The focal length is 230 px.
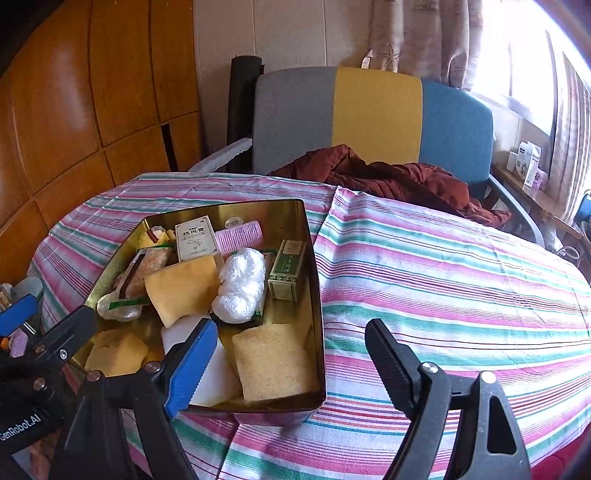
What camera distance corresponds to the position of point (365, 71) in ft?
2.208

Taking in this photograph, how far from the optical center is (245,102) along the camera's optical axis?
0.948m

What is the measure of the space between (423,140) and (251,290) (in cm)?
93.5

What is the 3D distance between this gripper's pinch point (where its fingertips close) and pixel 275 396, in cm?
5.9

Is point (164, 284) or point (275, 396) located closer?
point (275, 396)

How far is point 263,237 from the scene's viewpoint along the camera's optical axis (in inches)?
12.42

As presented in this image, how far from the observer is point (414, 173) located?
1.648ft

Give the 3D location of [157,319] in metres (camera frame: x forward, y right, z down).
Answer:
(0.233, -0.160, 0.073)

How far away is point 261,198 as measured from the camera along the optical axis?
44.5 centimetres

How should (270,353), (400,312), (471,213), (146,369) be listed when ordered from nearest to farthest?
(146,369)
(270,353)
(400,312)
(471,213)

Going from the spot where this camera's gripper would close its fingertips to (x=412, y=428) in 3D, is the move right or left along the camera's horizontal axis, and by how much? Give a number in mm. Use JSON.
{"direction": "right", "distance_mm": 33}

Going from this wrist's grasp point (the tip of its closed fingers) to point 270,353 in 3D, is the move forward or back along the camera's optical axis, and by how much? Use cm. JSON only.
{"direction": "forward", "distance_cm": 3.4}

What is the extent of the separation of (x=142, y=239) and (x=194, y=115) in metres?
1.273

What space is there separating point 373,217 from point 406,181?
8.81 inches

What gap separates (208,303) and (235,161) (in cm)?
98.7

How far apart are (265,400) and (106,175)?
1.080 m

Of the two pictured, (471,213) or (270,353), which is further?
(471,213)

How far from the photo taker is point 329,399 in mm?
169

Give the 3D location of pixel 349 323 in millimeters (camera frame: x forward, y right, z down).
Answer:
(228, 62, 69)

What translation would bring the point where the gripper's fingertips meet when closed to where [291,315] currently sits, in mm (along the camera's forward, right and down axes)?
(111, 0, 26)

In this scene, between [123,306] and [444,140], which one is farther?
[444,140]

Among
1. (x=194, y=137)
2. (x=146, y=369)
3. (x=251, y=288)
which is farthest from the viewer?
(x=194, y=137)

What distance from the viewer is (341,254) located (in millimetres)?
320

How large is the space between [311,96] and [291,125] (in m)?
0.166

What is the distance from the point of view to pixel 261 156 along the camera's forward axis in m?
1.001

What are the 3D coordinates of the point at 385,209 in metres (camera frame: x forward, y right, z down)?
(0.401, 0.182, -0.093)

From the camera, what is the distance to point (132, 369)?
0.159 metres
